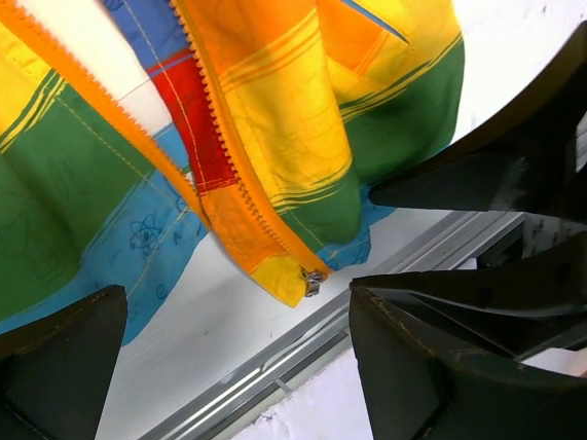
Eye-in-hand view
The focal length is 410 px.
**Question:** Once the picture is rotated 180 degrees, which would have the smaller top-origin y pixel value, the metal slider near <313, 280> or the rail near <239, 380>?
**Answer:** The rail

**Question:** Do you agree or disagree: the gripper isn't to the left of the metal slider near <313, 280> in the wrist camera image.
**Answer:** Disagree

